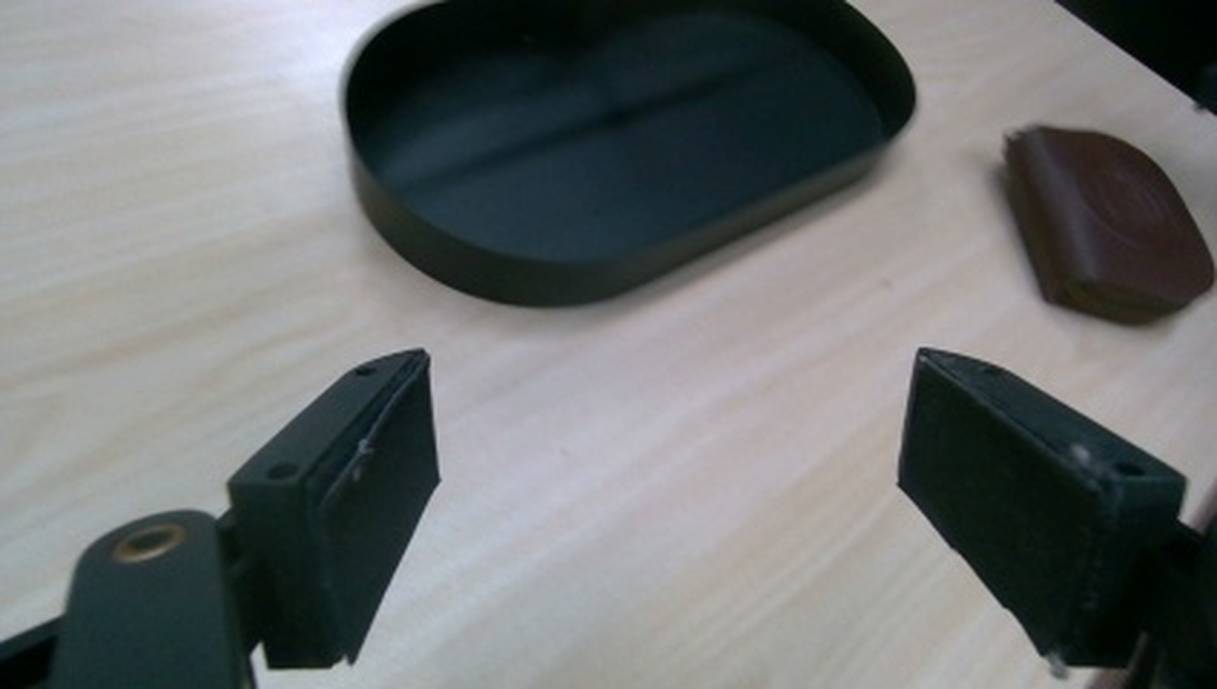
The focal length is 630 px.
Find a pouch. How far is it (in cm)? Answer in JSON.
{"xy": [1106, 216], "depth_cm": 29.8}
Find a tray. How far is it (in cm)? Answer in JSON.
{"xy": [575, 274], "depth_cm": 21.8}
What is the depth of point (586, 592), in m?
0.186
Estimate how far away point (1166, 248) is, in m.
0.298
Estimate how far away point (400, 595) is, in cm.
17.5
